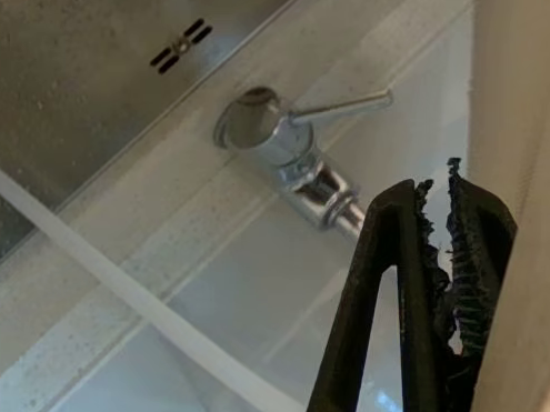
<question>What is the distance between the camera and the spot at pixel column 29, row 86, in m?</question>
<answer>About 0.537 metres.</answer>
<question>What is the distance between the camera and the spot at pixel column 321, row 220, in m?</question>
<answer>About 0.520 metres.</answer>
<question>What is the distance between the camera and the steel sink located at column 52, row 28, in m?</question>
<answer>About 0.547 metres.</answer>
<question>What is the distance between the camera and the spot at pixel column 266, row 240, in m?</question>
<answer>About 0.576 metres.</answer>
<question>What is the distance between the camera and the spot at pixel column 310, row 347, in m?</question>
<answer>About 0.545 metres.</answer>
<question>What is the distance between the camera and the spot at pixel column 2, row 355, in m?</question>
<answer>About 0.550 metres.</answer>
